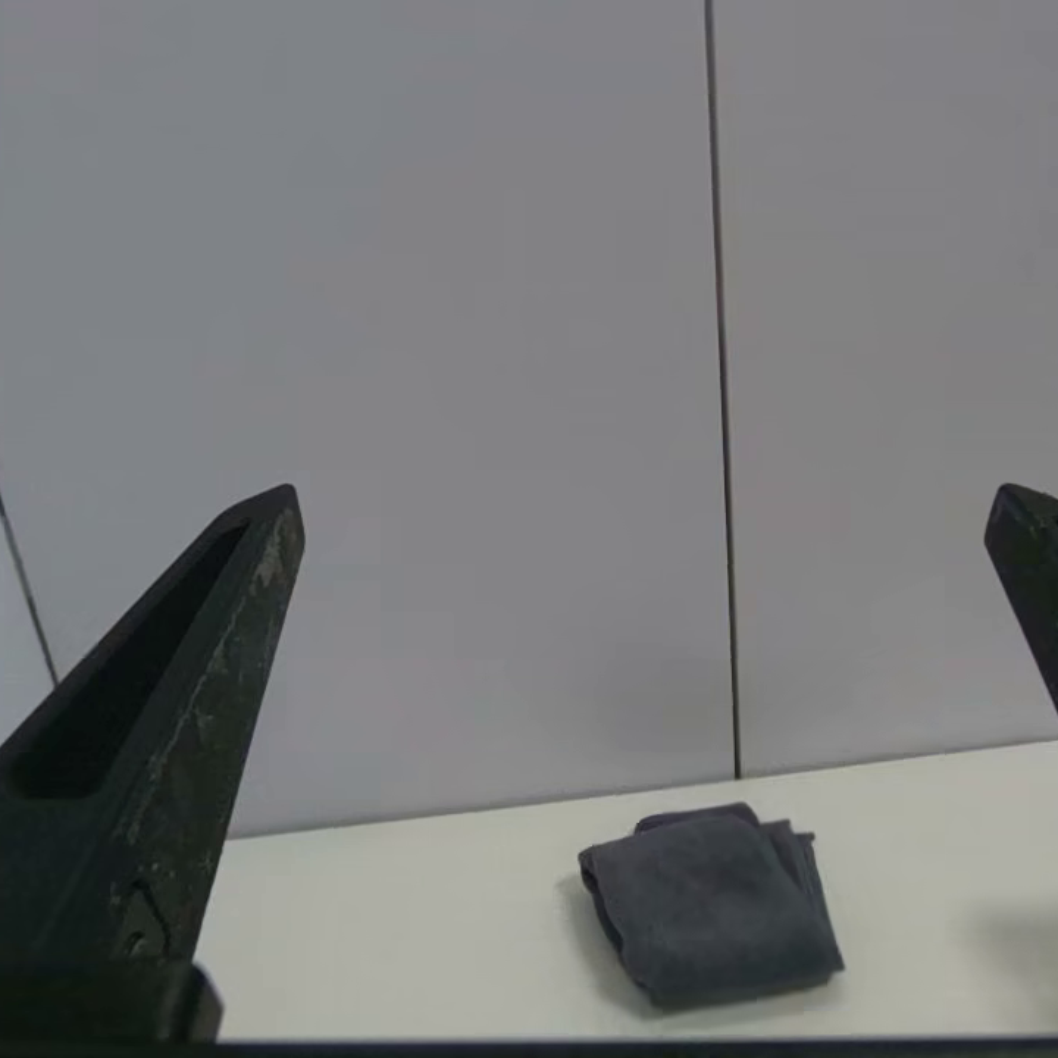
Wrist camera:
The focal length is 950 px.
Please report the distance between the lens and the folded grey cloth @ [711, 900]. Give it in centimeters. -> 46.2 centimeters
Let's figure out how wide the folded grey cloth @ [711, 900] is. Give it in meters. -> 0.117 meters
